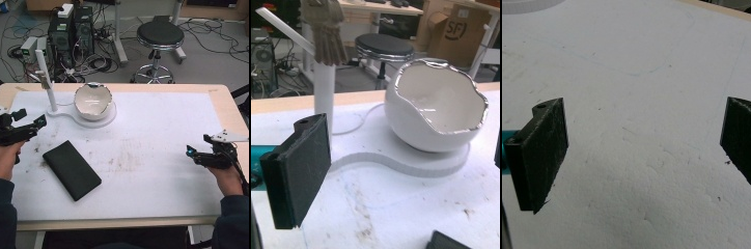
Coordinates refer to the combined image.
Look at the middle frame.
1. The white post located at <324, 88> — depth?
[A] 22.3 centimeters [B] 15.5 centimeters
A
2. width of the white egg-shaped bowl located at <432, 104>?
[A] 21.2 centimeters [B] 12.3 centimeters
B
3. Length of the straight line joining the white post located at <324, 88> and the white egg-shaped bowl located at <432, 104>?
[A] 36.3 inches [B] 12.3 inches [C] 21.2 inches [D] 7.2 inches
D
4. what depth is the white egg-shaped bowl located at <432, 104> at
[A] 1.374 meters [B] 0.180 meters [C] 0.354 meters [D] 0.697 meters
C
